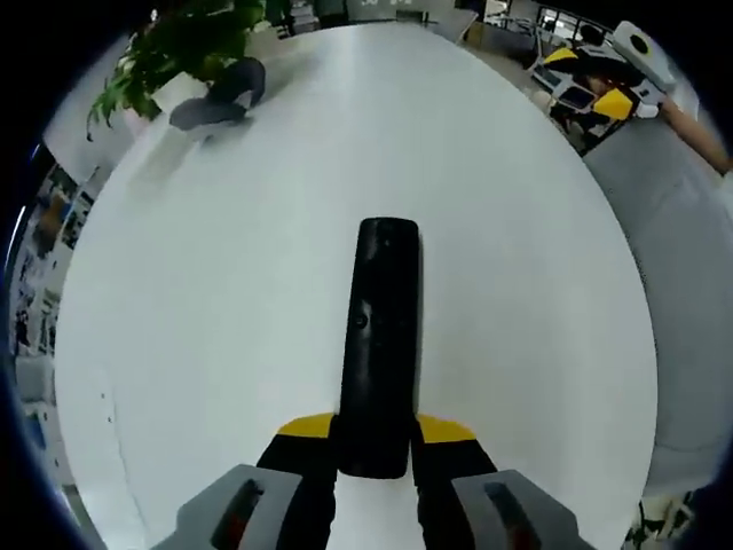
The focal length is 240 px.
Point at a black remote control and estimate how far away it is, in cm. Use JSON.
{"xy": [375, 421], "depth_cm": 10.1}
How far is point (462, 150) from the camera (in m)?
0.184
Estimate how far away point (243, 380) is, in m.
0.130
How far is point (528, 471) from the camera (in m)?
0.101
